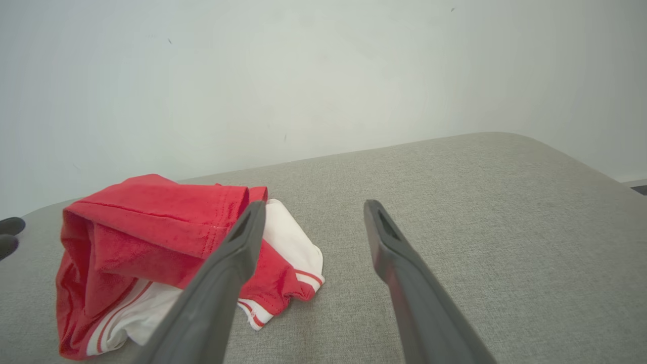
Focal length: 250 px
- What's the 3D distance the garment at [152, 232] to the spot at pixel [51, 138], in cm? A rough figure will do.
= 69
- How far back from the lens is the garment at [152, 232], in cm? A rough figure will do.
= 16
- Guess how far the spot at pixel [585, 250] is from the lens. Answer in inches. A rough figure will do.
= 8
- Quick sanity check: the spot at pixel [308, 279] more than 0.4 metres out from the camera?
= Nope.
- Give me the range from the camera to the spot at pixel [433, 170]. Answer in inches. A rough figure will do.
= 13
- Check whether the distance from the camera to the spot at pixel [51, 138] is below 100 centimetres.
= Yep.
